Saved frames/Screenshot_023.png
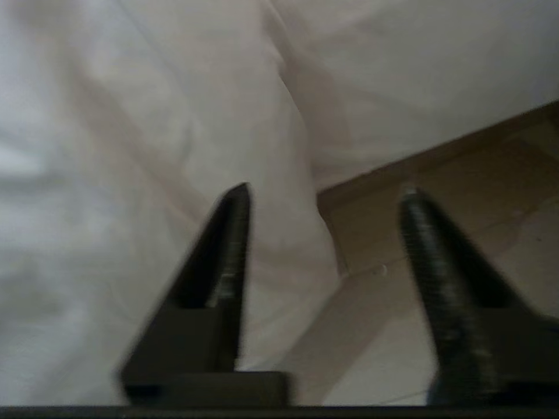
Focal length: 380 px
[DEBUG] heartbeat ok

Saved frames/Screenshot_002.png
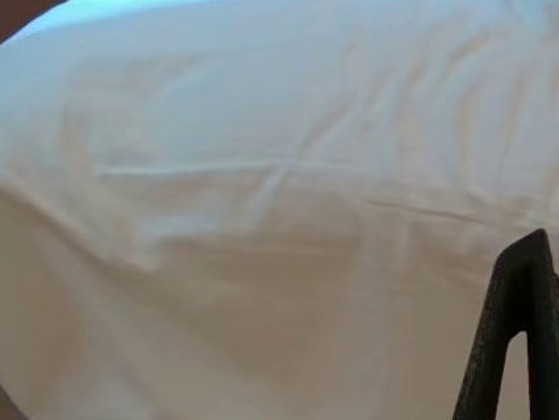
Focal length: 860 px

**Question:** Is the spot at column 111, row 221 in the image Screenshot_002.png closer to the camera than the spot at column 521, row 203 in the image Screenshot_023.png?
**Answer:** Yes.

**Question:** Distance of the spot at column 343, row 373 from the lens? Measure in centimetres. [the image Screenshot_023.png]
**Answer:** Approx. 65.2 cm.

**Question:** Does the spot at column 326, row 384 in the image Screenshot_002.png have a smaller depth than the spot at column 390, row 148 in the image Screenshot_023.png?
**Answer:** No.

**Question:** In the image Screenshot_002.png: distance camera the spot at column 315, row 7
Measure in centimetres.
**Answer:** Approx. 52.8 cm.

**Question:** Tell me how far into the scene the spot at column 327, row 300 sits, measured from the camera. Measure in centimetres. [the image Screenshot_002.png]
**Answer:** Approx. 45.4 cm.

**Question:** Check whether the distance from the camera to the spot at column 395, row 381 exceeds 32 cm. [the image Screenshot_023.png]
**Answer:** Yes.

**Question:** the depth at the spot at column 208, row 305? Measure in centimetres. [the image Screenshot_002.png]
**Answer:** Approx. 48.6 cm.

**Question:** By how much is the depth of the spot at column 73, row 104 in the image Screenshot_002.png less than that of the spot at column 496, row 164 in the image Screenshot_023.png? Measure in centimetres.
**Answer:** 12.3 cm.

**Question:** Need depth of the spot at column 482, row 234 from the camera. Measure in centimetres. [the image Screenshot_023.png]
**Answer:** Approx. 62.1 cm.

